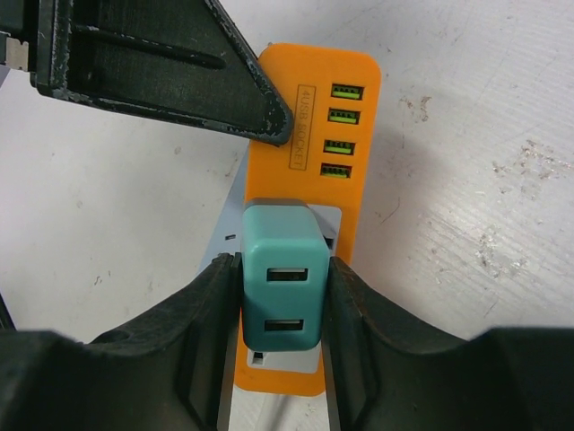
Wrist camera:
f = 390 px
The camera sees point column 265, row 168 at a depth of 0.158 m.
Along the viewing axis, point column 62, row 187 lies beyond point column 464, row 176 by 0.188 m.
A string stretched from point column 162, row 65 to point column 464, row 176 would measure 0.154 m.
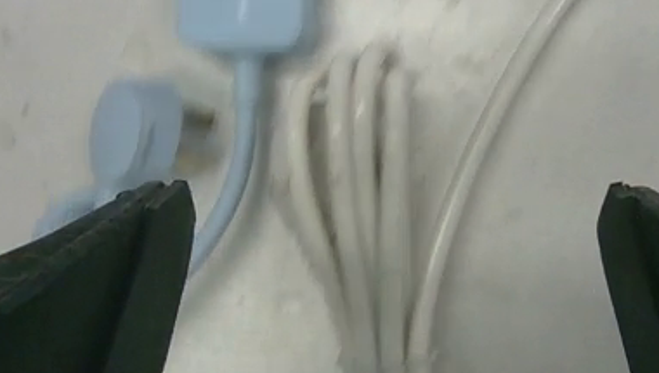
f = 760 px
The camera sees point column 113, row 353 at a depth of 0.118 m.
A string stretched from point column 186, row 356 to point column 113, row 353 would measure 0.170 m.
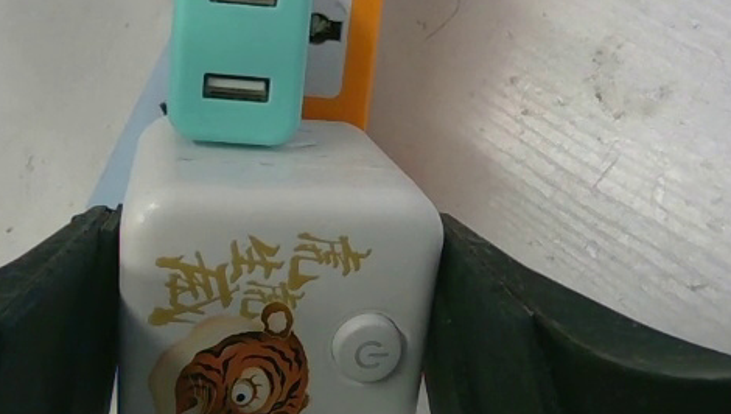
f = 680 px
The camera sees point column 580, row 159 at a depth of 0.196 m.
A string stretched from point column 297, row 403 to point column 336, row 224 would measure 0.033 m.
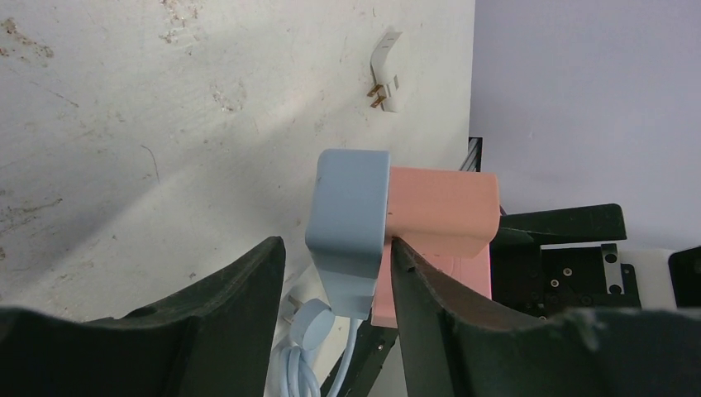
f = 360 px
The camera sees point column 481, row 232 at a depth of 0.132 m.
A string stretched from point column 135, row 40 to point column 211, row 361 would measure 0.144 m.
